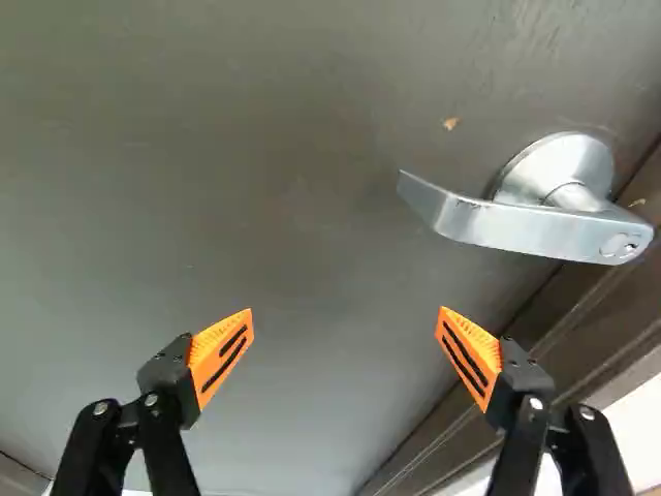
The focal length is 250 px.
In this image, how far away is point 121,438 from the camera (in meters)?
0.099

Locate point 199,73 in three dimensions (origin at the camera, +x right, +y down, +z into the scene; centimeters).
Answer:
(-8.0, -10.6, 14.0)

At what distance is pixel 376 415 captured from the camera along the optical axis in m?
0.399

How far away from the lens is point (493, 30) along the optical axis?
132 mm

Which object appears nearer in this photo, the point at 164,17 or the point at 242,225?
the point at 164,17

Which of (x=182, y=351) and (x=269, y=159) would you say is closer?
(x=182, y=351)

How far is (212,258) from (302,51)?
0.165 metres

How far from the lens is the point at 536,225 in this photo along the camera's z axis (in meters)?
0.125

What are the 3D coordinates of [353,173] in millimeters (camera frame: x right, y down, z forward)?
(10, -61, 175)

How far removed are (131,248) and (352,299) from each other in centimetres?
19.7

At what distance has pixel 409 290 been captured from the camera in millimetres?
243

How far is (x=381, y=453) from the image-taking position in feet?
1.636

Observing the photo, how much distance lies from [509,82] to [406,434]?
0.521m

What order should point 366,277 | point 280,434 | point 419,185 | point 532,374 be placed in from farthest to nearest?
point 280,434, point 366,277, point 419,185, point 532,374

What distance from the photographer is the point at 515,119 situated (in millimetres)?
158

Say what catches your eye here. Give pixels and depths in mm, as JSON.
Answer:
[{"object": "metal lever", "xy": [522, 228], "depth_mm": 126}, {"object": "dark door", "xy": [228, 155], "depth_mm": 166}]

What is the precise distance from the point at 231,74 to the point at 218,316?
212mm

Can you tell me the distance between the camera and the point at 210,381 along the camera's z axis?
13.2 cm
